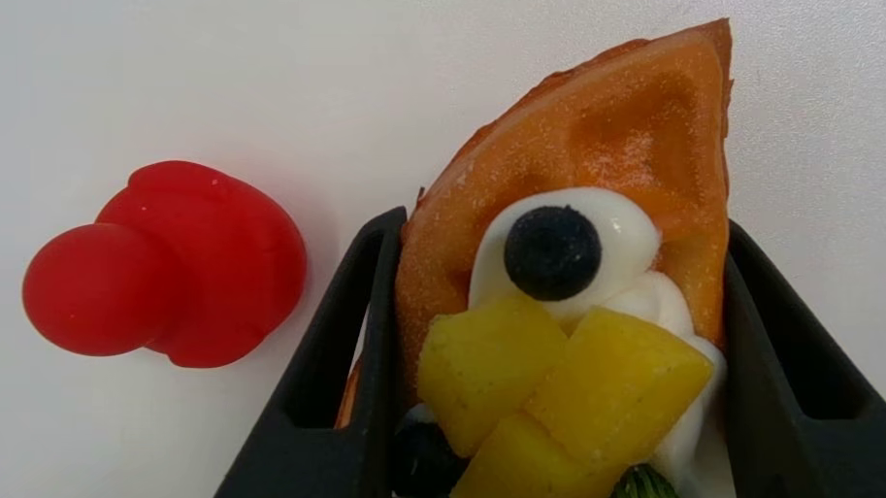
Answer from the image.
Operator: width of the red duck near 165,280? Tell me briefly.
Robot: 46 millimetres, roughly.
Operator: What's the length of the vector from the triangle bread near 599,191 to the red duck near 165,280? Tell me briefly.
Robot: Somewhere around 87 millimetres.
